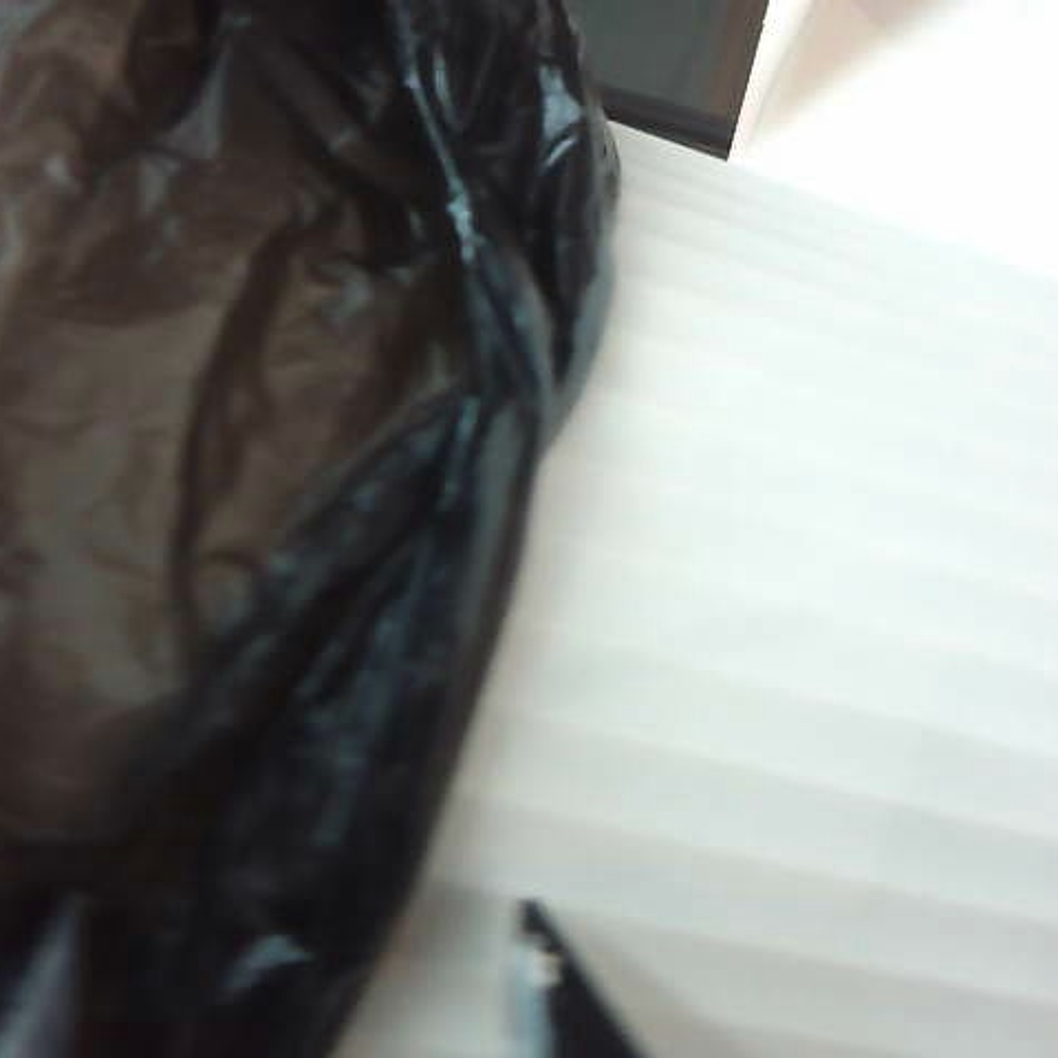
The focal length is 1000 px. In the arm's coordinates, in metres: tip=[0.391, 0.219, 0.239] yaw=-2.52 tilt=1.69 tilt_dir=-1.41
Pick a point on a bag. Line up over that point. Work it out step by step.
Bag: at (113, 554)
Going straight down, the gripper lands at: (421, 951)
Gap right in the picture ≈ 0.032 m (measured parallel to the ground, though from here the point appears left of the landing spot)
Gap up in the picture ≈ -0.014 m (measured parallel to the ground, though from here the point appears above the landing spot)
Picture right, in the arm's axes = (cos(yaw), sin(yaw)) = (cos(-2.52), sin(-2.52)) = (-0.813, -0.582)
Picture up, in the arm's axes = (-sin(yaw), cos(yaw)) = (0.582, -0.813)
Move = gap right · picture right + gap up · picture up = 0.032 · (-0.813, -0.582) + (-0.014) · (0.582, -0.813) = (-0.034, -0.007) m
Target = tip + move = (0.391, 0.219) + (-0.034, -0.007) = (0.357, 0.212) m
Distance to move = √((-0.034)² + (-0.007)²) = 0.035 m
Lined up already (within 0.02 m)? 0.035 ≥ 0.02, so no
